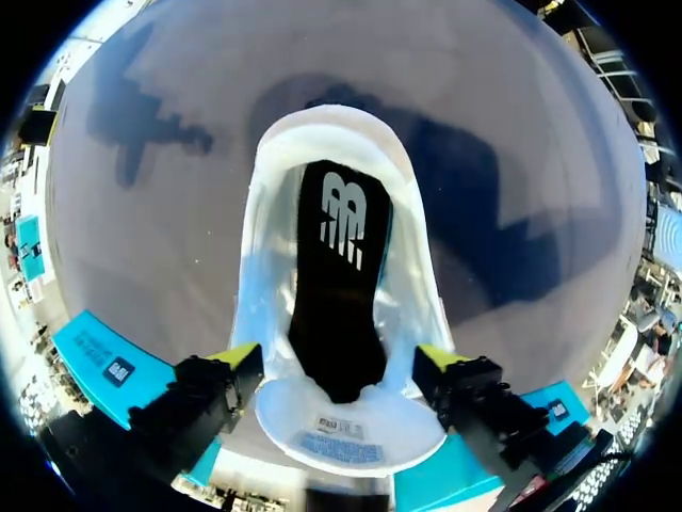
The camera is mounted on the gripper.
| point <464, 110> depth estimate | 14 centimetres |
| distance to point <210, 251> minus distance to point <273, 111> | 4 centimetres |
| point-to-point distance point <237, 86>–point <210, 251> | 16 centimetres |
